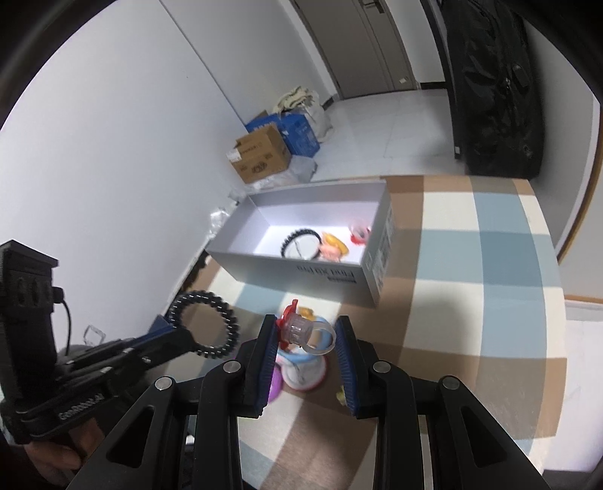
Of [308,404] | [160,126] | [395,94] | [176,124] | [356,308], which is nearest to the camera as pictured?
[308,404]

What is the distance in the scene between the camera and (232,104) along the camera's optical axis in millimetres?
1084

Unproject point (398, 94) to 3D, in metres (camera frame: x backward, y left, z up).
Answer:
(-1.648, -0.853, 1.573)

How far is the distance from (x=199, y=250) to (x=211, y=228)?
0.125m

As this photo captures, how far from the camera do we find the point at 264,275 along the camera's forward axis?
229 mm

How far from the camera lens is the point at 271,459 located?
0.445ft

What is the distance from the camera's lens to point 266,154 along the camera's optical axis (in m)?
1.035

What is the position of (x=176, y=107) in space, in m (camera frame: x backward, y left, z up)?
(-0.807, 0.637, 0.751)

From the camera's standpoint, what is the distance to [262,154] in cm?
103.6

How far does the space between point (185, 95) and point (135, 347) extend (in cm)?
124.8

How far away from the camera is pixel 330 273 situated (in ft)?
0.561

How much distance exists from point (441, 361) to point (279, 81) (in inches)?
75.93

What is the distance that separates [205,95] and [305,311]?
51.08 inches

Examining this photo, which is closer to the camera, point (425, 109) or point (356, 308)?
point (356, 308)

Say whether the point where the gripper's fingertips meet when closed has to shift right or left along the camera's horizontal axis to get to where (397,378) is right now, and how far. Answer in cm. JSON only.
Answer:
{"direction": "right", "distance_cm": 2.9}

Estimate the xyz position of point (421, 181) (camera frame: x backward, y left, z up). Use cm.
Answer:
(-26.0, -14.6, 10.2)

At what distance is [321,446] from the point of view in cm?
13.2

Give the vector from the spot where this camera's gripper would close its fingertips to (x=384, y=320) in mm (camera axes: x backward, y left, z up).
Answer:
(-51, -62, -12)

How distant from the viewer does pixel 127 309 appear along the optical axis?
76.8 centimetres

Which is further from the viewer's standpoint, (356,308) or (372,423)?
(356,308)

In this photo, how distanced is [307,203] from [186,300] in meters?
0.170

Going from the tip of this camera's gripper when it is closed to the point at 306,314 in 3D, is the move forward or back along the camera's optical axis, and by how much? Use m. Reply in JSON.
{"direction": "forward", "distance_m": 0.079}

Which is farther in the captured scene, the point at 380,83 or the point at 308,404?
the point at 380,83

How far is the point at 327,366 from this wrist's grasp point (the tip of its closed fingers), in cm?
6.7

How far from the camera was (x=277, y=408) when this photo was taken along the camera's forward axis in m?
0.165

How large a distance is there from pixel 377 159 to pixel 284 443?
1.212 metres

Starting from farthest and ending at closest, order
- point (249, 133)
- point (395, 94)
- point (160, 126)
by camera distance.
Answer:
point (395, 94)
point (249, 133)
point (160, 126)
